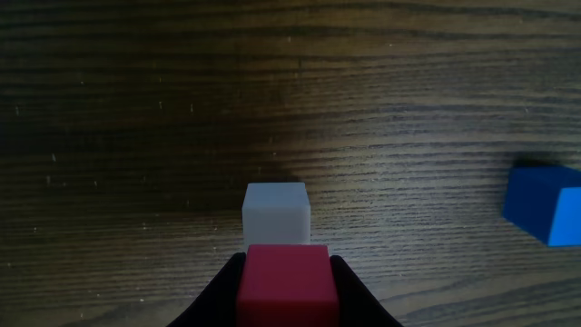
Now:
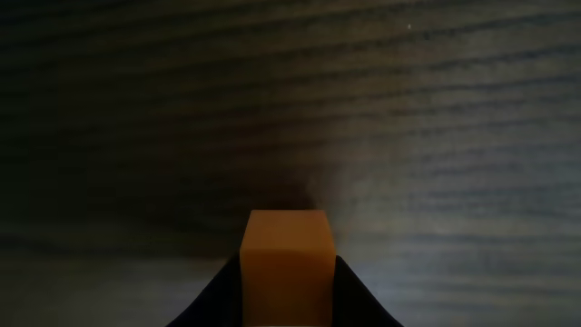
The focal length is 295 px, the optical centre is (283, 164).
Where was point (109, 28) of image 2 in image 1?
out of view
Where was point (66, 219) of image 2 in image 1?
out of view
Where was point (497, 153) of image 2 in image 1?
out of view
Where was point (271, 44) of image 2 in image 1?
out of view
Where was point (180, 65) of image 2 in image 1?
out of view
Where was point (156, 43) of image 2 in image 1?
out of view
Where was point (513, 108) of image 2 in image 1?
out of view
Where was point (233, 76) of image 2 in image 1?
out of view
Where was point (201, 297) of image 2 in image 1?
on the gripper
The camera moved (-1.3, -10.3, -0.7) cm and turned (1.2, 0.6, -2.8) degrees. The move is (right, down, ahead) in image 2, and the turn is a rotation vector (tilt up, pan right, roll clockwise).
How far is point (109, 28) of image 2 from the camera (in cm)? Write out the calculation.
Match in image 1: out of view, so can't triangulate
Depth by eye: about 10.0 cm
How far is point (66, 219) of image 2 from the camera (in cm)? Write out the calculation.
Match in image 1: out of view, so can't triangulate
Depth by eye: about 11.7 cm
